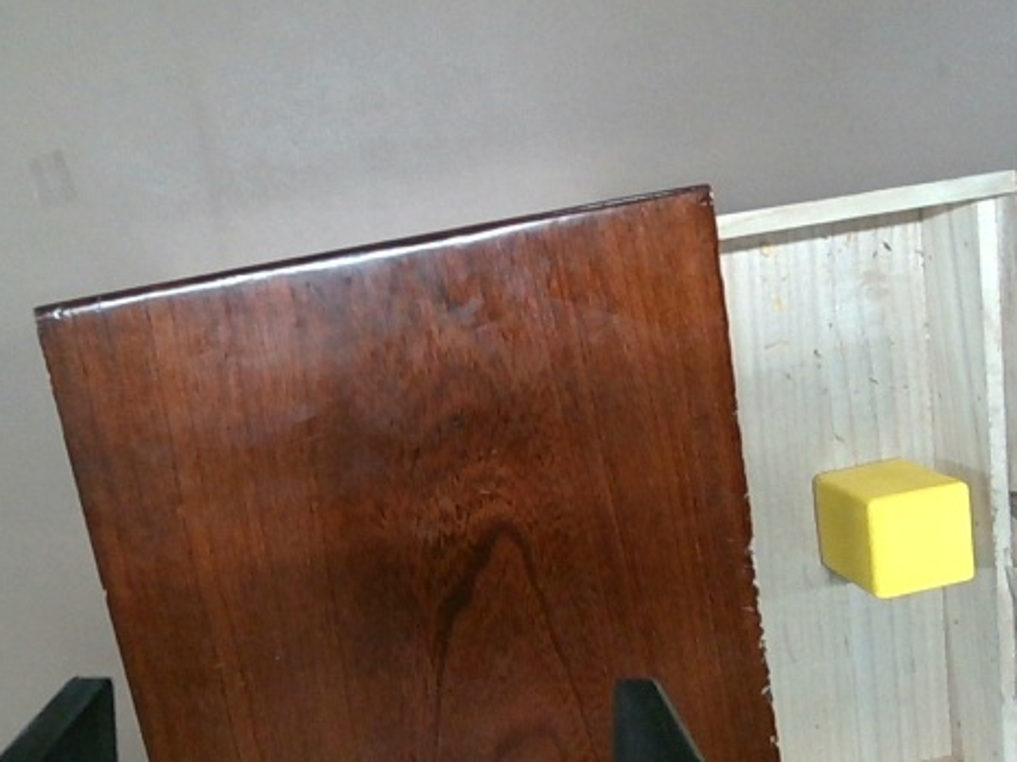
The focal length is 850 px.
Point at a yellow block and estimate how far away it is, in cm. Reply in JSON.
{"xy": [889, 516], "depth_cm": 38.5}
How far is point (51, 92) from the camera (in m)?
0.499
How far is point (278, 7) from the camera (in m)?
0.496
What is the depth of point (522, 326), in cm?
32.0
